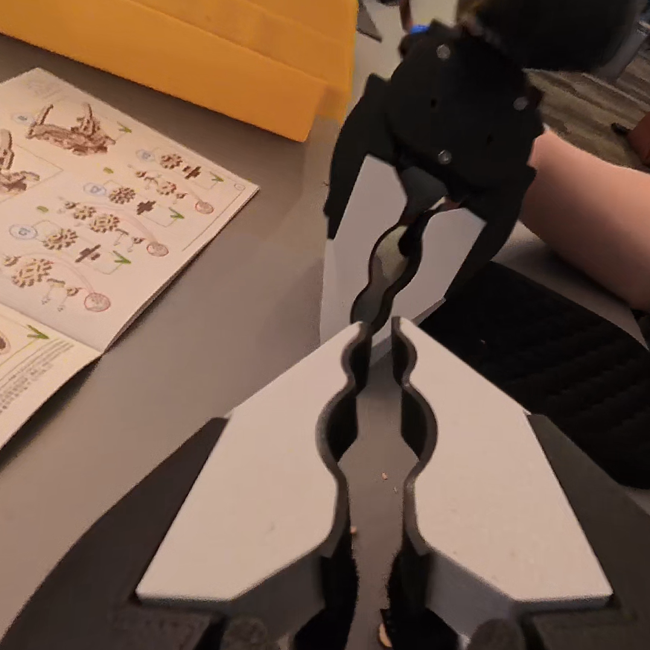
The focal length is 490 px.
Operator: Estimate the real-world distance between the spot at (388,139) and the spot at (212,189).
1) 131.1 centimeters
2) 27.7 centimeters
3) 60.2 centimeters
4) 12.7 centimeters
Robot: 4
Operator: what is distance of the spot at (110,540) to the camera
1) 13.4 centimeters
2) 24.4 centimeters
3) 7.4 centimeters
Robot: 3
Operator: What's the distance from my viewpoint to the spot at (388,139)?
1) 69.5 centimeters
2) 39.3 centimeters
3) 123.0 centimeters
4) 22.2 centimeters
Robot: 4
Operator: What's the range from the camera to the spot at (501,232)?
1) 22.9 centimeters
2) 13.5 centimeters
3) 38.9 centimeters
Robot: 1
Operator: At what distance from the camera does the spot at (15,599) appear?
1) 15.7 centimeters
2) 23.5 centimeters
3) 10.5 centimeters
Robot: 1
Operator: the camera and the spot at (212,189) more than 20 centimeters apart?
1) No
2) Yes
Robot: 2
